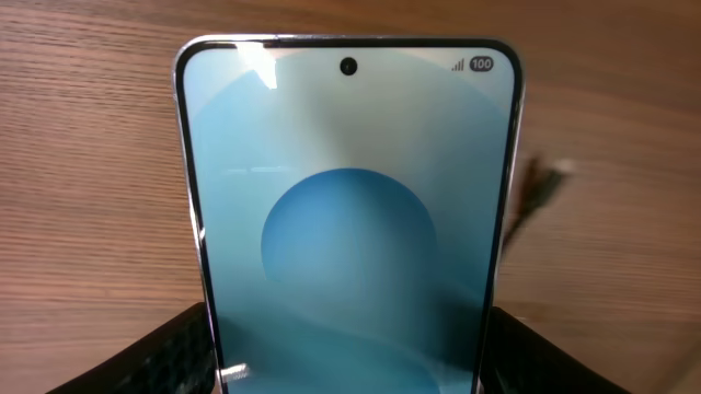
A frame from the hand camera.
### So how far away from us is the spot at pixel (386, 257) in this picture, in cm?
8.3 cm

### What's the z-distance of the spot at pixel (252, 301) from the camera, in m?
0.084 m

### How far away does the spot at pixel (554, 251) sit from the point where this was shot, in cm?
23.6 cm

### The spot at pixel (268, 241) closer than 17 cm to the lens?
yes

